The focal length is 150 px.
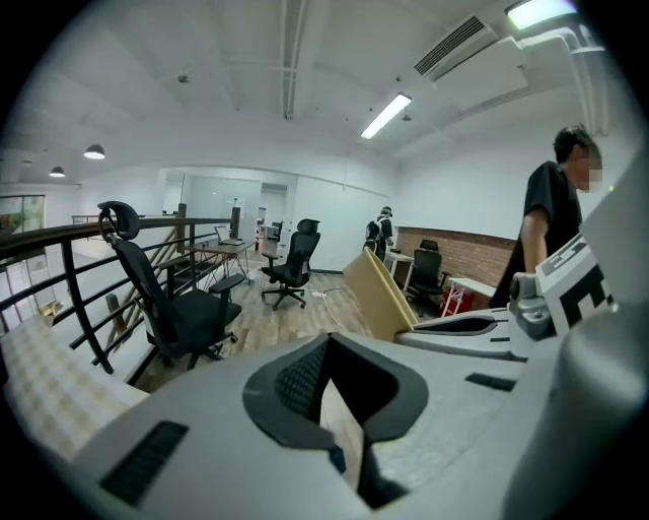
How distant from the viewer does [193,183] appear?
3.631 metres

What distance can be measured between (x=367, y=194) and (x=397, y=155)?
1.311 metres

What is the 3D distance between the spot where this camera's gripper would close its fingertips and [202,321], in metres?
1.035

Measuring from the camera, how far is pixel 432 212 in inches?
102.29

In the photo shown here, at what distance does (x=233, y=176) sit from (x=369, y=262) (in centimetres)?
532.4

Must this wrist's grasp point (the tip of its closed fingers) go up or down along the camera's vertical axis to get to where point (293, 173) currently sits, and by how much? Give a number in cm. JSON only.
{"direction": "up", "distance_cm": 188.4}

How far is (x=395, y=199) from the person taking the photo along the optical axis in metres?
3.655

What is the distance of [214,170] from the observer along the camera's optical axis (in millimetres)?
3692

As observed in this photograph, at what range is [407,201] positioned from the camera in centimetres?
327.0

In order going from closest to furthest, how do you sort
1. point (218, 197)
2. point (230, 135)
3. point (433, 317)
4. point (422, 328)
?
point (422, 328)
point (433, 317)
point (230, 135)
point (218, 197)

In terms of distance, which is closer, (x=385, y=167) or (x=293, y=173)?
(x=293, y=173)

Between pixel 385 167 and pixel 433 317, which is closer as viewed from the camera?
pixel 433 317

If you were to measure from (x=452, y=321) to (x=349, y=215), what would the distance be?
12.032 feet

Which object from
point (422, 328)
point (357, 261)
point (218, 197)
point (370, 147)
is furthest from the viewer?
point (218, 197)

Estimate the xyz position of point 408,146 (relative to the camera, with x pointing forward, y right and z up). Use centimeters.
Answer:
(276.3, 185.1, 249.6)

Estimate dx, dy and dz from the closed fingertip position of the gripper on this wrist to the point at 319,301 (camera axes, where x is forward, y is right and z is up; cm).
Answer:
(218.7, -10.1, -62.0)

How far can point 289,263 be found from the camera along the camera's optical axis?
1.828 m

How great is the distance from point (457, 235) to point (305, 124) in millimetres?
3836

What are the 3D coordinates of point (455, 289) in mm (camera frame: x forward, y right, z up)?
(1881, 1961, -493)

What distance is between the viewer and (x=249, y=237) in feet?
14.803

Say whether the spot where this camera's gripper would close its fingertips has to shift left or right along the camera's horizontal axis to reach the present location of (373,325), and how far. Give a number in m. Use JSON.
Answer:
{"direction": "right", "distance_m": 0.046}

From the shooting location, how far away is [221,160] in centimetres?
257.5

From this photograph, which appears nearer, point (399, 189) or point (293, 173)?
point (293, 173)

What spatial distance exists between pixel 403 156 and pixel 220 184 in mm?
5233

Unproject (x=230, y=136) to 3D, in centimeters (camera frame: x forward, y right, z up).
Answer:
(247.4, -205.7, 261.2)

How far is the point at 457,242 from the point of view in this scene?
6.936 feet

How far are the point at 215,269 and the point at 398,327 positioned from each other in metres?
2.998
